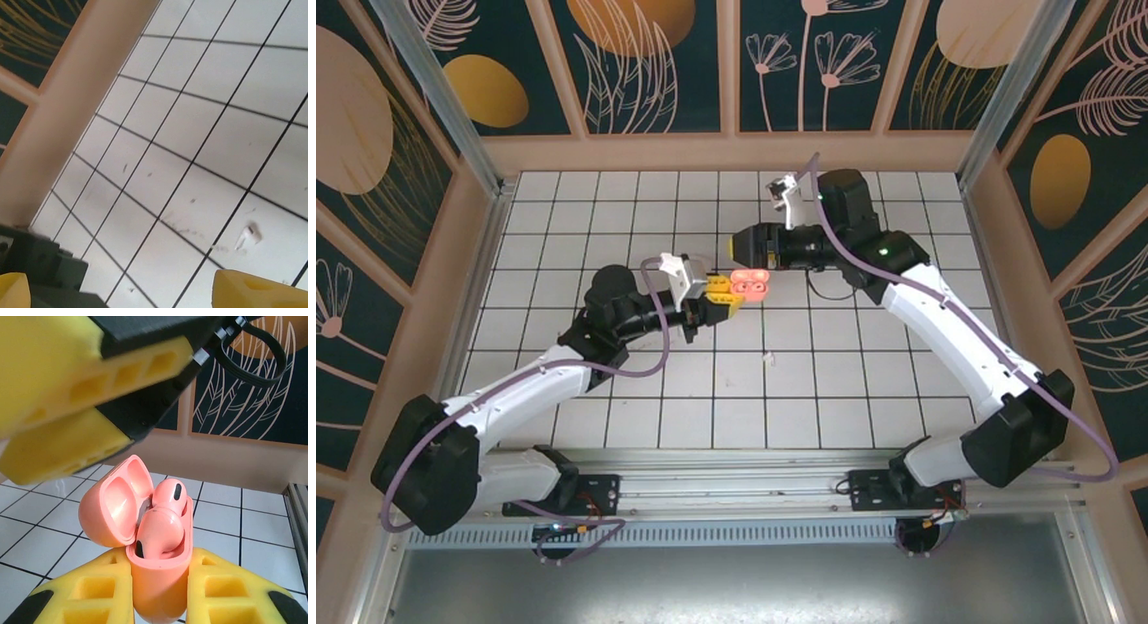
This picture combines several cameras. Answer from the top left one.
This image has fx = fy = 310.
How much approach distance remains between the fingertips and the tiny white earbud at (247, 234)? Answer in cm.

23.8 cm

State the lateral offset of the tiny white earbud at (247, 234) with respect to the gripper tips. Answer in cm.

right by 16.0 cm

